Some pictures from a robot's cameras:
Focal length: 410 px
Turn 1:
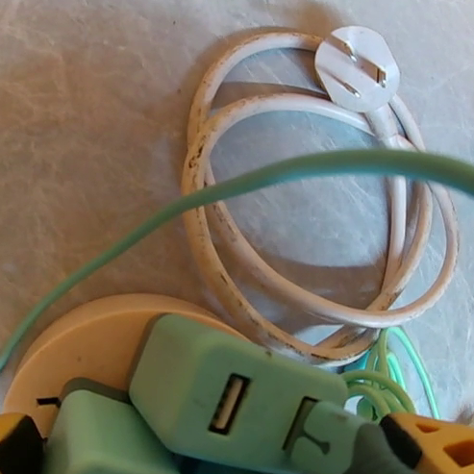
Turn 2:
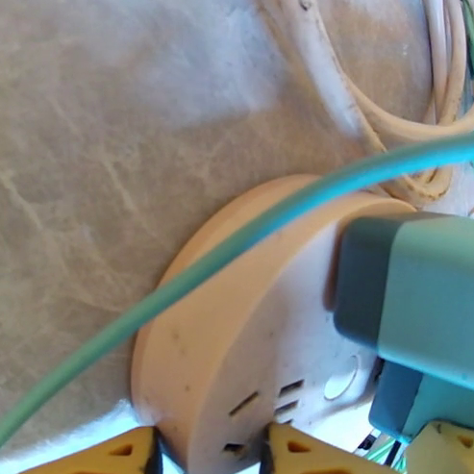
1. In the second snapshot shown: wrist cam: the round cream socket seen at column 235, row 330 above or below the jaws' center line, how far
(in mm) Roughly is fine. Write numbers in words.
Up thirty-five millimetres.
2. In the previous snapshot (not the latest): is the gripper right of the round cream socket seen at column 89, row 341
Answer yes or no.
Yes.
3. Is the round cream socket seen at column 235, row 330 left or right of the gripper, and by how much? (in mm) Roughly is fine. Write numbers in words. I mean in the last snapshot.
Right four millimetres.
